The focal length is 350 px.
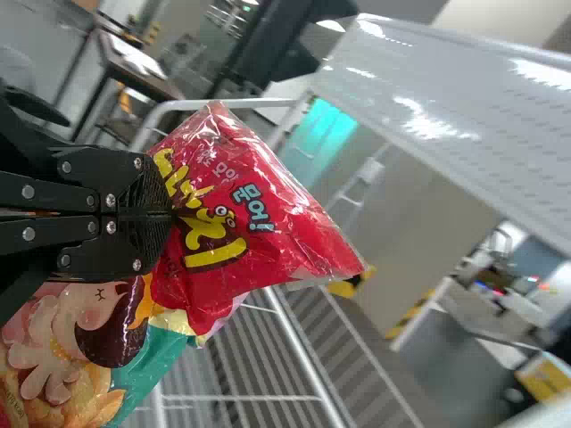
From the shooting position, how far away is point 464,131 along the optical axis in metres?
0.476

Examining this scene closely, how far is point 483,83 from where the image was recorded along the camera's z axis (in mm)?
480

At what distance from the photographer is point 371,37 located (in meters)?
0.685

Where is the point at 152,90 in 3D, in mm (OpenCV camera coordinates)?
(-557, -494, 1418)

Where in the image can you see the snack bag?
(260,223)

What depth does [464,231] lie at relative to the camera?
196.8cm

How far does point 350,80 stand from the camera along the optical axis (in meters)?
0.684

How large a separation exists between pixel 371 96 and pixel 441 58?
0.127 metres

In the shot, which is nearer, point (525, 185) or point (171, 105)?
point (525, 185)

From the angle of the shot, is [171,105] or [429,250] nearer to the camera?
[171,105]

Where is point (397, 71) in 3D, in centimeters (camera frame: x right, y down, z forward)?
(18.6, -24.3, 60.4)

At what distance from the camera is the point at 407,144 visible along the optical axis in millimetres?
536

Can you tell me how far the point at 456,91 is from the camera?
19.95 inches

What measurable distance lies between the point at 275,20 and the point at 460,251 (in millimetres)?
1674

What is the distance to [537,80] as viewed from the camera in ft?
1.402

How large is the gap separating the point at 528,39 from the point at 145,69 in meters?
1.666

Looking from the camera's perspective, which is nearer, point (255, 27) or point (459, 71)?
point (459, 71)

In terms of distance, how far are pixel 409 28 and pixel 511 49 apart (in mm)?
210
